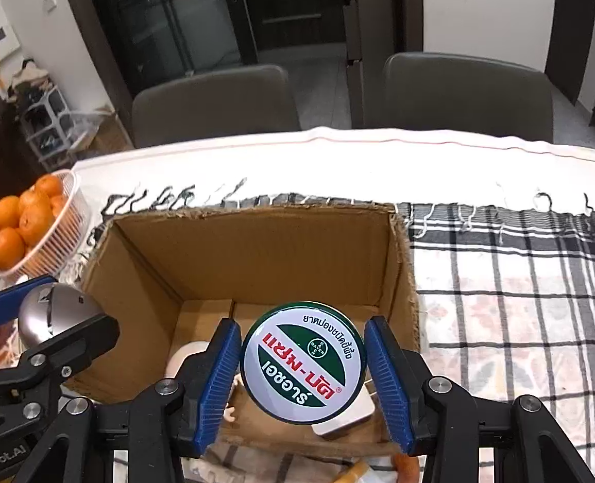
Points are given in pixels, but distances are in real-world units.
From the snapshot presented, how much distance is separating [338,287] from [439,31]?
121.6 cm

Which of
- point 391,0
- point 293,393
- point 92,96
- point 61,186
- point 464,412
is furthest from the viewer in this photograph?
point 92,96

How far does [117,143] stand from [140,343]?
5.467 feet

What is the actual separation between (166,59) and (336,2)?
2.01 m

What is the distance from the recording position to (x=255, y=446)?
4.91 inches

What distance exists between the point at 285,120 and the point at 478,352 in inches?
18.59

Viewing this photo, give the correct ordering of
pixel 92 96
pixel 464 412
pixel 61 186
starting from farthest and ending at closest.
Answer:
pixel 92 96 > pixel 61 186 > pixel 464 412

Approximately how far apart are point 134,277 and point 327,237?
0.18 m

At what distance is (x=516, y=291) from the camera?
293 millimetres

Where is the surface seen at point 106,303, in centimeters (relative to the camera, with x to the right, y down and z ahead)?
(-15.9, 5.1, 22.6)

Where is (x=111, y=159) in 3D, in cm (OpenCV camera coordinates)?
(-43.0, -18.9, 62.8)

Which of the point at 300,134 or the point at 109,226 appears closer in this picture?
the point at 109,226

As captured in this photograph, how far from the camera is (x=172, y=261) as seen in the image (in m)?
0.28

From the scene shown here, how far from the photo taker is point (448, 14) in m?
0.89

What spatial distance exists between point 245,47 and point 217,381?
1.49 meters

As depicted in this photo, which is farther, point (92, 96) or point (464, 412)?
point (92, 96)

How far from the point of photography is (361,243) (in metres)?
0.23

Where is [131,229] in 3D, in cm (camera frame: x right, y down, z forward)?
(-14.4, -1.0, 24.9)

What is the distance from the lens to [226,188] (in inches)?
18.78

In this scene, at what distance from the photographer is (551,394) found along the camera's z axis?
0.702ft

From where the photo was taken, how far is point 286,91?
20.21 inches

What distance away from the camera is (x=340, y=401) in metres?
0.11

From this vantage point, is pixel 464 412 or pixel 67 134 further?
pixel 67 134
